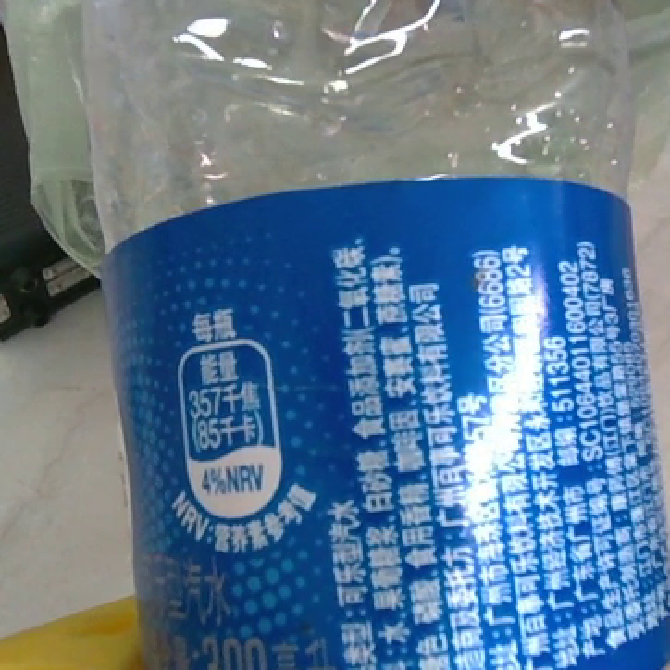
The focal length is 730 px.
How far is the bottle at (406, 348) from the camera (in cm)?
7.8
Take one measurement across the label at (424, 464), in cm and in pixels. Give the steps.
True size ≈ 5.4 cm
Edge pixels: (132, 495), (653, 441)
Size in pixels = √((653 - 132)² + (495 - 441)²) = 524 px
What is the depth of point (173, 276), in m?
0.068
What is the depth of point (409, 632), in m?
0.061
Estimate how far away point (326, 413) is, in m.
0.063
